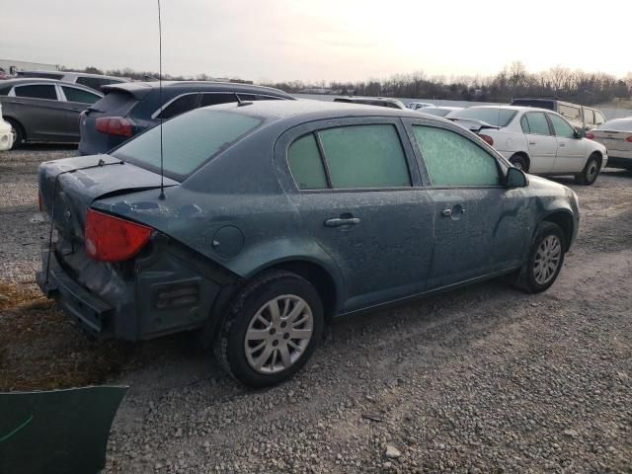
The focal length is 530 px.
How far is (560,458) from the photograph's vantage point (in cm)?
272

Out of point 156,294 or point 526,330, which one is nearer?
point 156,294

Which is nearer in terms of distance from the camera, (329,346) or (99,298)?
(99,298)

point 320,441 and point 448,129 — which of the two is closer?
point 320,441

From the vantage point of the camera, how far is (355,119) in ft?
11.5

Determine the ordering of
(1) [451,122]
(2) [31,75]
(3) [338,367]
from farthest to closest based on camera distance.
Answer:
(2) [31,75] → (1) [451,122] → (3) [338,367]

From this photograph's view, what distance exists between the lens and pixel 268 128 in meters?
3.12

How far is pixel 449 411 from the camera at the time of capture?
3033 millimetres

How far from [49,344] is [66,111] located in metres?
9.86

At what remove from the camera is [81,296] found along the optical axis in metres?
2.79

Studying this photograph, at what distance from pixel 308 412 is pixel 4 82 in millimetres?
11408

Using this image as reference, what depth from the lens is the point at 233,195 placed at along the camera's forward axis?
2838 millimetres

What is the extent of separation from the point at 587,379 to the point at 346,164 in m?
2.10

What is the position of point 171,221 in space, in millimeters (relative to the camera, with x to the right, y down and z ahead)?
(-706, -75, 2605)

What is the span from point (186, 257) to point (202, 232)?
147 mm

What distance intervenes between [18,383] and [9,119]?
33.3 ft

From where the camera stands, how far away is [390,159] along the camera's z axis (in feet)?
11.9

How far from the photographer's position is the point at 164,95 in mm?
6637

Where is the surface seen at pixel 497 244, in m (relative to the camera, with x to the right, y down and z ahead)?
(1.46, 0.06, 4.29)

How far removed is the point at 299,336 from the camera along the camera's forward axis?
315 centimetres

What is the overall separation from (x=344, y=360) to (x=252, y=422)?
872 millimetres

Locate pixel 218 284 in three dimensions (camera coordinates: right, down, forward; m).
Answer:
(-0.51, 0.25, 2.78)

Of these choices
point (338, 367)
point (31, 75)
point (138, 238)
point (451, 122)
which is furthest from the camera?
point (31, 75)
